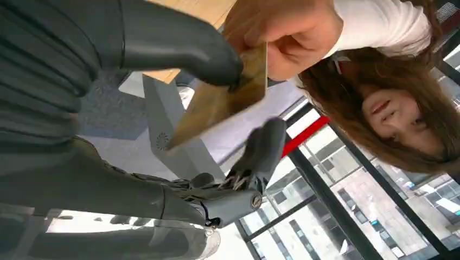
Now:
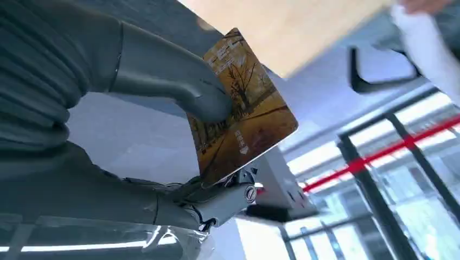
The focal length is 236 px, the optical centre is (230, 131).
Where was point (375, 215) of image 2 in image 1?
[320, 197]
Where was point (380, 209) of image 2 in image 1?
[322, 191]
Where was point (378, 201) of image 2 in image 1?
[319, 183]
